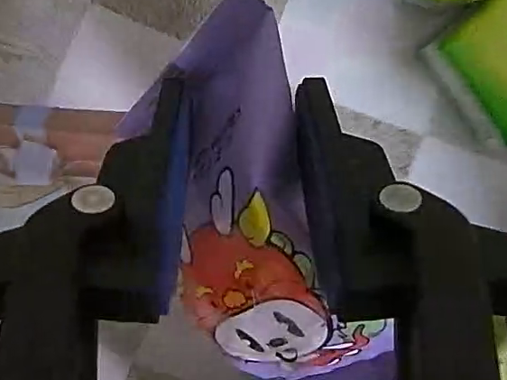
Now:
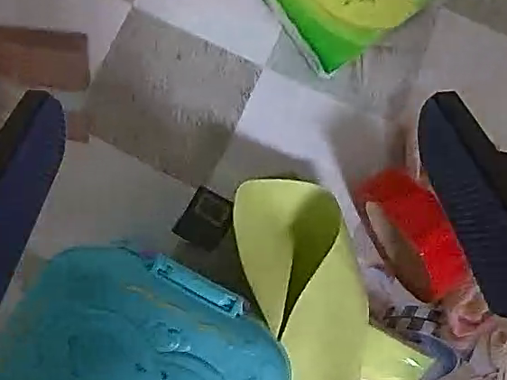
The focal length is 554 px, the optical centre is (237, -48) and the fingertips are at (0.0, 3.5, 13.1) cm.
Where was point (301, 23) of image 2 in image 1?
[481, 90]
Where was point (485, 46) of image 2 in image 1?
out of view
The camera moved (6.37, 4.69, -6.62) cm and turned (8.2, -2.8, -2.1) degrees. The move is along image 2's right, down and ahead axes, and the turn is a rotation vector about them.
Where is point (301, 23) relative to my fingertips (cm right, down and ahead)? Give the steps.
Same point in image 1: (481, 90)
Lens distortion: too large to triangulate
Depth by eye ~ 22.7 cm
Right of the camera = (x - centre x) * depth / focal length = (301 - 237) * 22.7 / 554 = 2.6 cm
Down from the camera = (y - centre y) * depth / focal length = (23 - (-48)) * 22.7 / 554 = 2.9 cm
Offset = (right, down, depth) - fingertips = (2.6, 2.9, 22.7) - (0.0, 3.5, 13.1) = (2.6, -0.6, 9.6) cm
Between the fingers? no
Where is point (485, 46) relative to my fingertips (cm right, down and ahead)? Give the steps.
Same point in image 1: out of view, so can't triangulate
Depth by eye ~ 24.4 cm
Right of the camera ~ 11.9 cm
Down from the camera ~ 4.5 cm
Offset = (right, down, depth) - fingertips = (11.9, 4.5, 24.4) - (0.0, 3.5, 13.1) = (11.9, 1.0, 11.3) cm
Between the fingers? no
